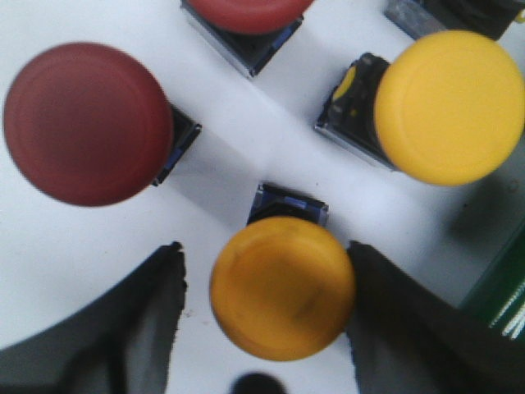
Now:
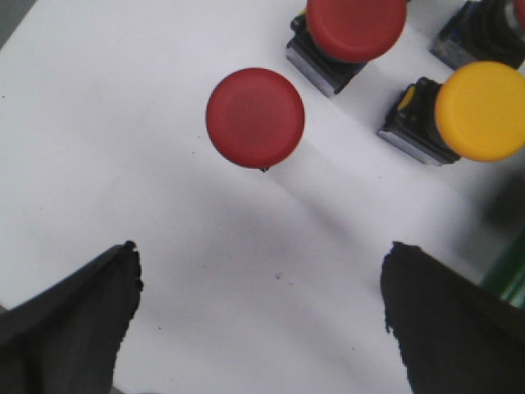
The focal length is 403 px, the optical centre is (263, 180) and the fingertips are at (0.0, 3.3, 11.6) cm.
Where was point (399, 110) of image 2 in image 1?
[335, 101]
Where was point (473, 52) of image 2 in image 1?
[440, 16]
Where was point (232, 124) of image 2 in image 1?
[43, 142]
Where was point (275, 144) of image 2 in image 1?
[122, 167]
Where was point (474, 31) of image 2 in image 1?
out of view
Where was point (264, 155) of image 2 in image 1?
[105, 186]
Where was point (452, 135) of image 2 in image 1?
[398, 149]
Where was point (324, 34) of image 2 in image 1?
out of view
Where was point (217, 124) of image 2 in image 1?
[19, 140]
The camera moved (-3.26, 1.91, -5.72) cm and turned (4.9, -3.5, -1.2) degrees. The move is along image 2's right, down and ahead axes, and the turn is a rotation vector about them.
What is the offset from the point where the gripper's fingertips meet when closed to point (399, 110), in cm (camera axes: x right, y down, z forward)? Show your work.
Match in image 1: (335, 101)
Lens distortion: small
Without the rotation = (335, 101) rotated by (-4.9, 3.5, 1.2) degrees = (361, 137)
Disparity in x = 361 - 399 = -38 px
Pixels from centre = 361 - 263 = 98 px
Depth = (focal length × move right - pixels from centre × move ahead) / disparity = (403 × (-3.26) - 98 × (-5.72)) / (-38) = (-1313.78 - (-560.56)) / (-38) = -753.22 / (-38) = 19.8 cm
Right of the camera = (x - centre x) × depth / focal length = (399 - 263) × 19.8 / 403 = 6.7 cm
Down from the camera = (y - centre y) × depth / focal length = (110 - 180) × 19.8 / 403 = -3.4 cm
From the fingertips = (right, down, depth) - fingertips = (6.7, -3.4, 19.8) - (0.0, 3.3, 11.6) = (6.7, -6.7, 8.2) cm
Between the fingers? no
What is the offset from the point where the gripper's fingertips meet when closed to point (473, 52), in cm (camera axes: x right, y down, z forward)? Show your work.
Match in image 1: (440, 16)
Lens distortion: small
Without the rotation = (440, 16) rotated by (-4.9, 3.5, 1.2) degrees = (467, 55)
Disparity in x = 467 - 473 = -6 px, too small to triangulate
Estimated depth ≈ 20.4 cm
Right of the camera ≈ 10.5 cm
Down from the camera ≈ -6.4 cm
From the fingertips = (right, down, depth) - fingertips = (10.5, -6.4, 20.4) - (0.0, 3.3, 11.6) = (10.5, -9.7, 8.8) cm
Between the fingers? no
